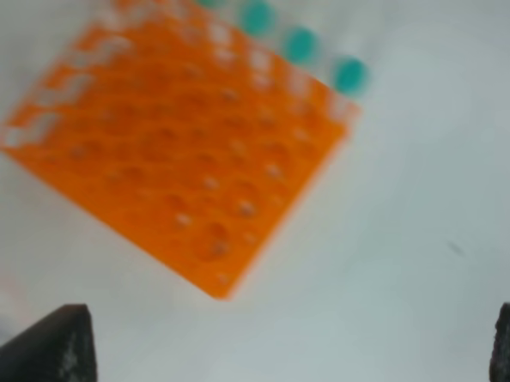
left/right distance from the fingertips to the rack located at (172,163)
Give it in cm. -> 7 to the left
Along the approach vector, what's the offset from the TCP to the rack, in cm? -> 25
